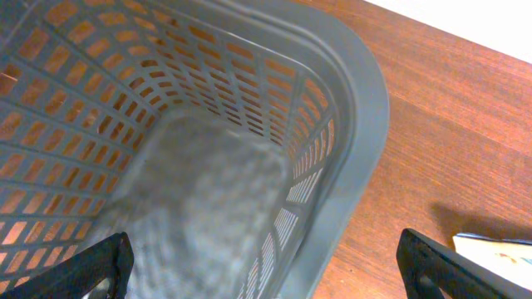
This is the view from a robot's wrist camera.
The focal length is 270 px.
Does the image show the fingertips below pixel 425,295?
no
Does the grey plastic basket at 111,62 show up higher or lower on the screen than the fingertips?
higher
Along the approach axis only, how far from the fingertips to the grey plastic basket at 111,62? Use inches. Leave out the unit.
9
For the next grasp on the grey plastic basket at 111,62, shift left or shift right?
left
